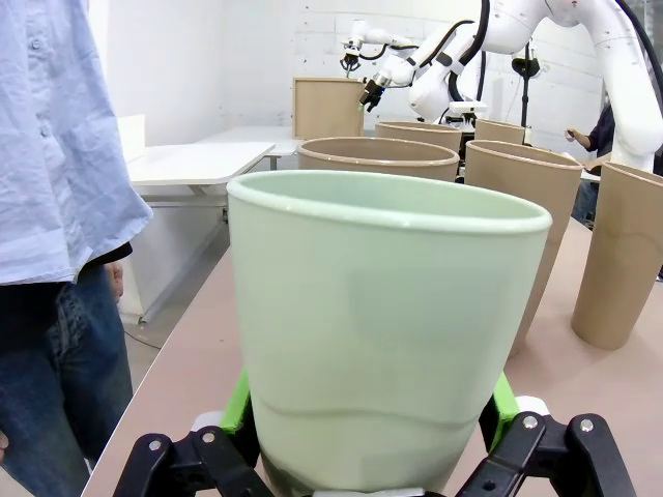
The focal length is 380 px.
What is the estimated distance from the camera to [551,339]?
303 millimetres

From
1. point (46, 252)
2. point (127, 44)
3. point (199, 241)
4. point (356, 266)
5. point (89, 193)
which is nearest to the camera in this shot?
point (356, 266)

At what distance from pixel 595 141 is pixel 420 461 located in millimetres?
2858

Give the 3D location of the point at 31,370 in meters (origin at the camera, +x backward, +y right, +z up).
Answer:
(-0.318, -0.347, -0.133)

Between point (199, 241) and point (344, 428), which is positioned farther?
point (199, 241)

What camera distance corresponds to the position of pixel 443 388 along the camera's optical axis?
0.240ft

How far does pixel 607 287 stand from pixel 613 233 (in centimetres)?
4.9

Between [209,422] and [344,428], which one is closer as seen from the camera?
[344,428]

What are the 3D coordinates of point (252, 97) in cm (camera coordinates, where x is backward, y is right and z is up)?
(-301.3, -69.5, 135.9)

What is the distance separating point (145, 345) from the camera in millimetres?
1654

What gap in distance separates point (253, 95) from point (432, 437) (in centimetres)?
332.8

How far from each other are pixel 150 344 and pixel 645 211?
1899mm

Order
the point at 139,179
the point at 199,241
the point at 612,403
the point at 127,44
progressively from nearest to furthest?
the point at 612,403
the point at 139,179
the point at 127,44
the point at 199,241

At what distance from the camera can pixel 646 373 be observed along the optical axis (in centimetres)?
24.2

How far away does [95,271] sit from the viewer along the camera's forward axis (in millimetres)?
432

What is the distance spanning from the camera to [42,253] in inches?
10.20

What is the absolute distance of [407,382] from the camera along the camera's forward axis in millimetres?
71

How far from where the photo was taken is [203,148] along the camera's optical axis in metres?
1.300

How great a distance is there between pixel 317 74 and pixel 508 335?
10.833 feet

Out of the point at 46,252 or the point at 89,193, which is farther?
the point at 89,193

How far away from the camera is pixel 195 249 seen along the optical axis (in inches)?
98.68

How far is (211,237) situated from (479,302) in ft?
9.578

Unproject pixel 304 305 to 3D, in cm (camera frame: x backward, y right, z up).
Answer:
(-6.8, -0.5, -0.9)
